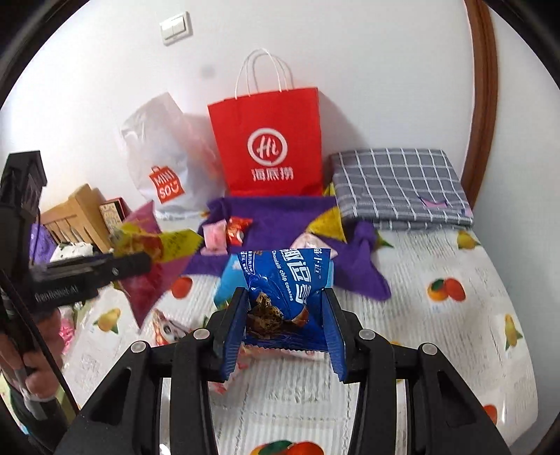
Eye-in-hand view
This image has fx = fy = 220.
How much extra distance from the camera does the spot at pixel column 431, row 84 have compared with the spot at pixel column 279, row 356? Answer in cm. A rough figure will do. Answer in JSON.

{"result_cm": 9}

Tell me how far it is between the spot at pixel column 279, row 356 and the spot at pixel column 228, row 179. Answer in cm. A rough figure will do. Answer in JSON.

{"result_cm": 40}

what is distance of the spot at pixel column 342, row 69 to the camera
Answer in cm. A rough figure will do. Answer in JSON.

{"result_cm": 37}

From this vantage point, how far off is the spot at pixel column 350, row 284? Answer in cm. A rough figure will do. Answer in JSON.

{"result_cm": 31}

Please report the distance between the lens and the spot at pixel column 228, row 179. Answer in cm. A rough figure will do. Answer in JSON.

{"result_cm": 49}

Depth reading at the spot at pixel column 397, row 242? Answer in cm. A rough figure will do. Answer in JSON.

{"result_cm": 38}

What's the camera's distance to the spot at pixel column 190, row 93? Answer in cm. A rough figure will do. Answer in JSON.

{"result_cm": 43}

